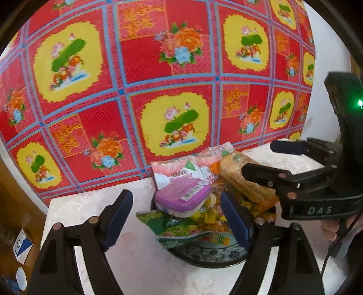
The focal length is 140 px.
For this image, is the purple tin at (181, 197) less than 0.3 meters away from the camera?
Yes.

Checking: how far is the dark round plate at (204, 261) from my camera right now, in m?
0.114 meters.

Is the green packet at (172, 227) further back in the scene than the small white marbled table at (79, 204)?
No.

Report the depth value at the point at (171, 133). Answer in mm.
227 millimeters.

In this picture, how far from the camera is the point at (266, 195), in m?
0.122 meters.

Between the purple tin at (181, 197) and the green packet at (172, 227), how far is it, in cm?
3.1 centimeters.

